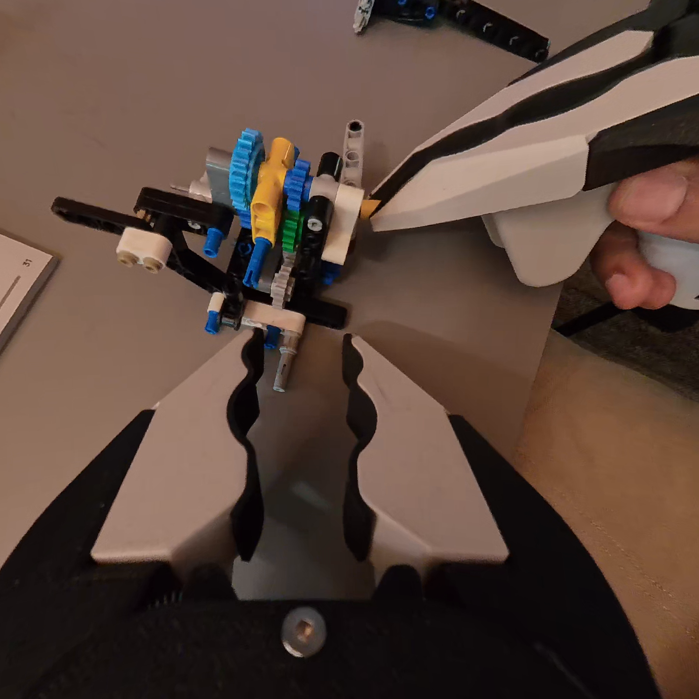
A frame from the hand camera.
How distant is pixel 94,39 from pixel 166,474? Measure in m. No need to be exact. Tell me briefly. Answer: Around 0.22 metres, point to point.
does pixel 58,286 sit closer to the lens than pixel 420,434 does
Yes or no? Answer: no
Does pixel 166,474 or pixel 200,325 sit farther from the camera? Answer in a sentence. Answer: Pixel 200,325, it's more distant.
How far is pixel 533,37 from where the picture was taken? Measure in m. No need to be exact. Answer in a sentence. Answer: Its depth is about 0.23 metres.
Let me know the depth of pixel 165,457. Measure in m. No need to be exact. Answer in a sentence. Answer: It's about 0.08 metres away.
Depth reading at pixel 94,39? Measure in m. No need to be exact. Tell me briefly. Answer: Looks like 0.18 metres.
